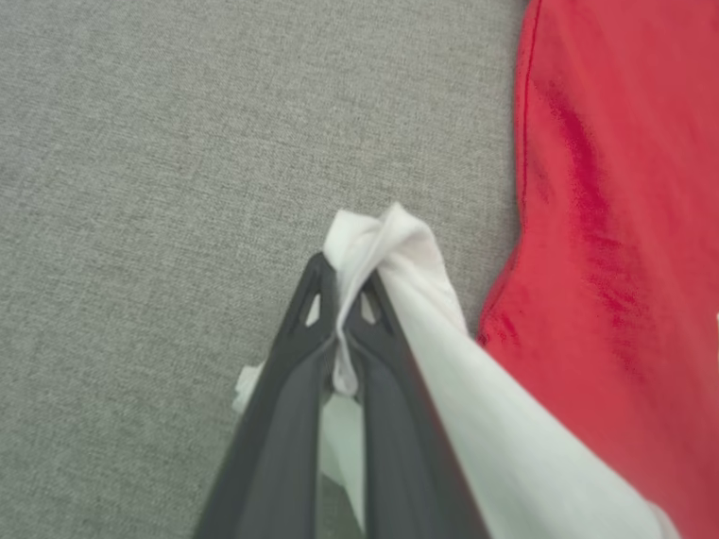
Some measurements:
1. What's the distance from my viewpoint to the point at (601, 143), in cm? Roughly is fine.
18
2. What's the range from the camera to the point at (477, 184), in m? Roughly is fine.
0.17
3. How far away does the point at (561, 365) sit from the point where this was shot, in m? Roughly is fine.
0.15
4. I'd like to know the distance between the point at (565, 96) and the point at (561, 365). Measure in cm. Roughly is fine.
11
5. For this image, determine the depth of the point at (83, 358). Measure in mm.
132
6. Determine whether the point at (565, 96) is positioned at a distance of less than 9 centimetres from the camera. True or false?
False.
